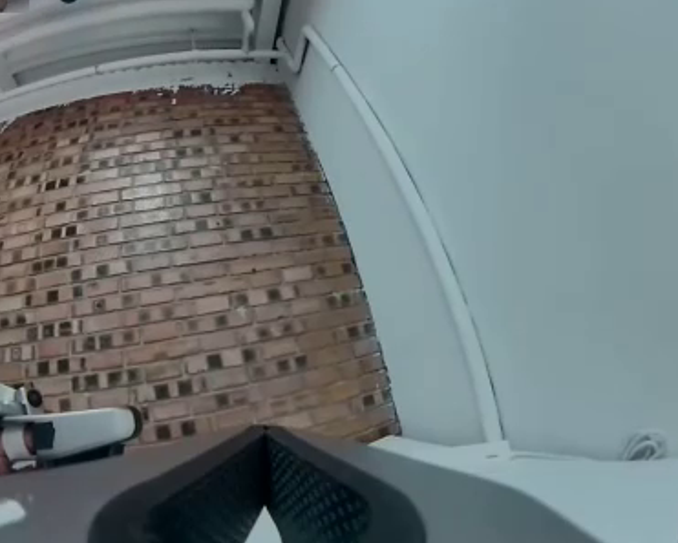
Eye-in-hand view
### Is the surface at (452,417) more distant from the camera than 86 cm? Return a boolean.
False

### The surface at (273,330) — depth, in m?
0.847 m

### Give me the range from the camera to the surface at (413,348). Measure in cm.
80.9 cm

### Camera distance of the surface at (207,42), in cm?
129.1 cm

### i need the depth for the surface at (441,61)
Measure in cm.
56.3 cm

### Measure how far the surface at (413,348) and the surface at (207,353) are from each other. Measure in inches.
24.3 in

